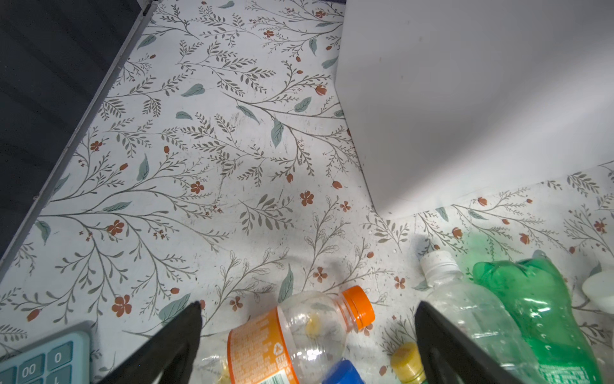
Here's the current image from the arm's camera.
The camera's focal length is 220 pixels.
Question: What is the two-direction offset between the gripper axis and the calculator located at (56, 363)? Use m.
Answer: Move 0.209 meters left and 0.112 meters down.

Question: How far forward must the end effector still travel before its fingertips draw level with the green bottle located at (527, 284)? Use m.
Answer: 0.066 meters more.

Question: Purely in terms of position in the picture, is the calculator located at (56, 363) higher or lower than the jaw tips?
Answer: The calculator located at (56, 363) is lower in the picture.

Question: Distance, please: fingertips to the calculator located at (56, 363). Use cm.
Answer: 24.1 centimeters from the fingertips.

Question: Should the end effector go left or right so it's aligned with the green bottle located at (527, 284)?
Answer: The answer is right.

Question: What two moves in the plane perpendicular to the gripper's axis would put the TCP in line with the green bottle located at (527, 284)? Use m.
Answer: Shift 0.188 meters right and 0.059 meters down.

